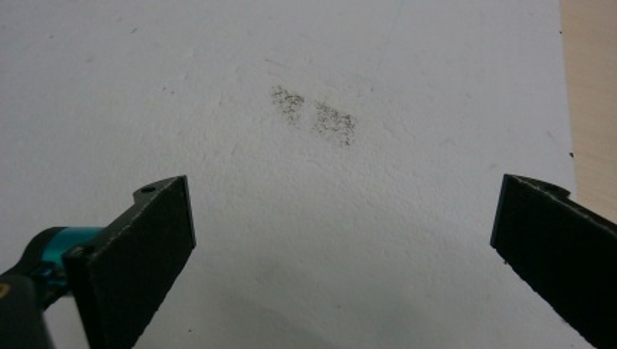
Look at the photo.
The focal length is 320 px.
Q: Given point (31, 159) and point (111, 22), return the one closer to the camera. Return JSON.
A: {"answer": "point (31, 159)"}
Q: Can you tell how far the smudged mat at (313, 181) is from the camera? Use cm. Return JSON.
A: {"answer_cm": 15.4}
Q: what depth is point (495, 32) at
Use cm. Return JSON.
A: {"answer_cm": 23.5}
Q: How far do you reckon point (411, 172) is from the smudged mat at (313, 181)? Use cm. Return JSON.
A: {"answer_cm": 5.1}
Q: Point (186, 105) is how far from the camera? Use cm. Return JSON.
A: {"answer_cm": 16.9}
